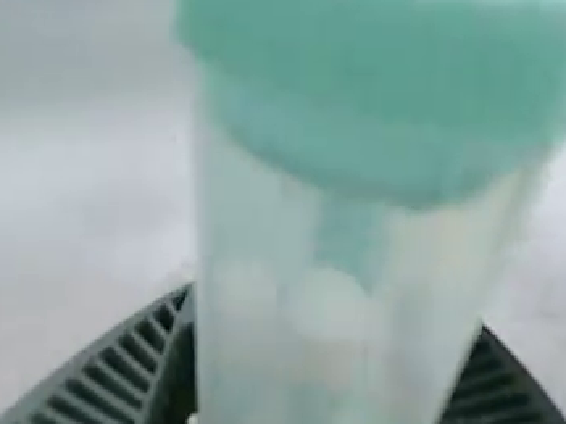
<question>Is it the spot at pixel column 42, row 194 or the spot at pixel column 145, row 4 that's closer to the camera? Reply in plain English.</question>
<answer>Should be the spot at pixel column 42, row 194.</answer>
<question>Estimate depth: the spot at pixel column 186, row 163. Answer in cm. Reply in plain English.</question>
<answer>About 33.5 cm from the camera.</answer>
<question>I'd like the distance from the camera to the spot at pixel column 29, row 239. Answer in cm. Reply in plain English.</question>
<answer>Around 30.0 cm.</answer>
